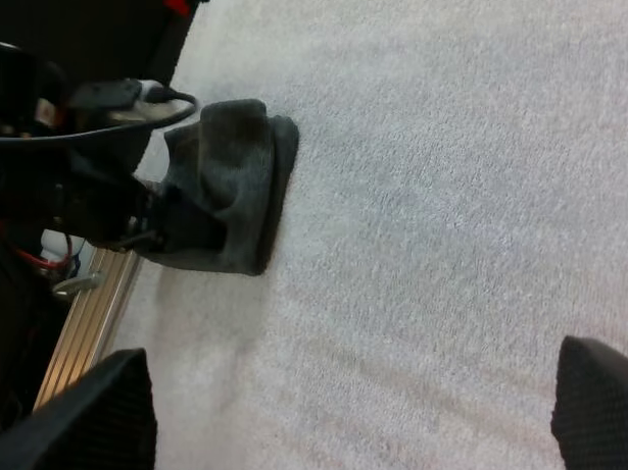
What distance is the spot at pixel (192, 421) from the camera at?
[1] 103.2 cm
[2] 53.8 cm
2
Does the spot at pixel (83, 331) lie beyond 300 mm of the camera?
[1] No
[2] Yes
2
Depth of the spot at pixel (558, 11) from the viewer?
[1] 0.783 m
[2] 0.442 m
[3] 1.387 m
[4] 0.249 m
2
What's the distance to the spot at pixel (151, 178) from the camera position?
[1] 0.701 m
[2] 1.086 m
1
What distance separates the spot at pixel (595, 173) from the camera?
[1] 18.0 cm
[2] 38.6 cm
2
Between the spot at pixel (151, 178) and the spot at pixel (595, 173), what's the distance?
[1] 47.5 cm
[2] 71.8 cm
1
